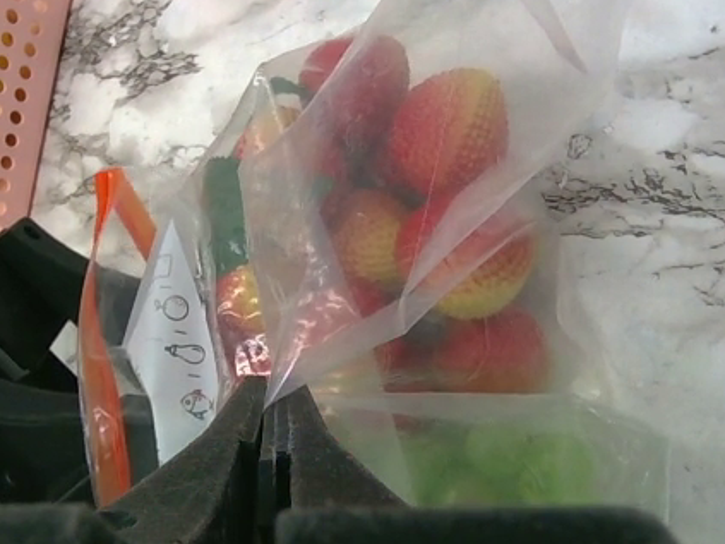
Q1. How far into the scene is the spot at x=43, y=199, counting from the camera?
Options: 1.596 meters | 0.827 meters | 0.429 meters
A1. 0.429 meters

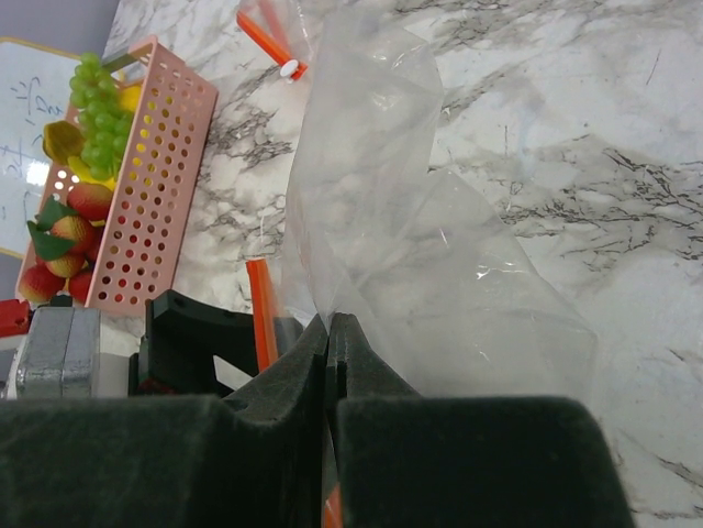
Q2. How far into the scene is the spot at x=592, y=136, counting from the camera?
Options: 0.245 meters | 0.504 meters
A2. 0.245 meters

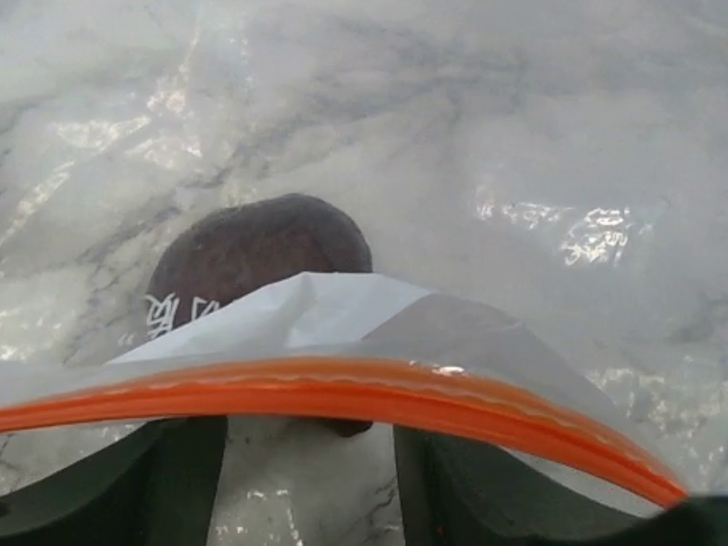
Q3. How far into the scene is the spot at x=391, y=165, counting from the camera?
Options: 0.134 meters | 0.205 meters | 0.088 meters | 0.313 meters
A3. 0.205 meters

